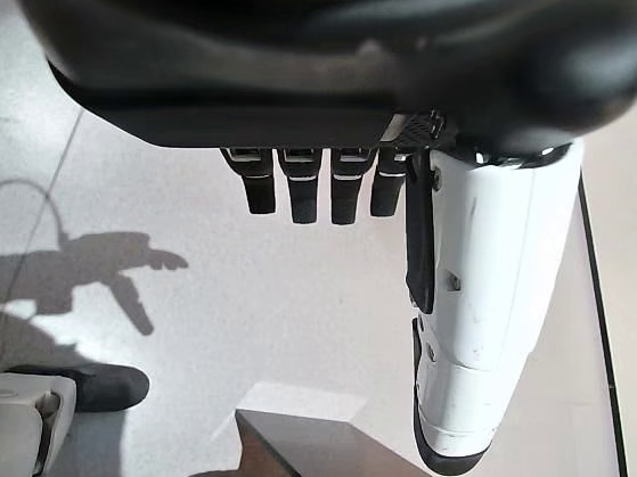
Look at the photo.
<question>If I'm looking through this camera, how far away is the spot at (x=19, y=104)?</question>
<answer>502 millimeters</answer>
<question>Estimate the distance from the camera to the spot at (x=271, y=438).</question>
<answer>476 millimeters</answer>
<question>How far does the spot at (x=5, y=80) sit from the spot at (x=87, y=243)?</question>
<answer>238 millimeters</answer>
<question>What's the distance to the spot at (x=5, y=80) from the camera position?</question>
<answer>499 millimeters</answer>
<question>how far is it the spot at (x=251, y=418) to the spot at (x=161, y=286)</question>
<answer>233 millimeters</answer>
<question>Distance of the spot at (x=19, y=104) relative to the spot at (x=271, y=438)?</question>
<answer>553 millimeters</answer>
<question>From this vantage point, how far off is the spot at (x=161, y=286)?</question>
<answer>544 millimeters</answer>
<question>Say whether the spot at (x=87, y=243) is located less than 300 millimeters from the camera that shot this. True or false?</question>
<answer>False</answer>
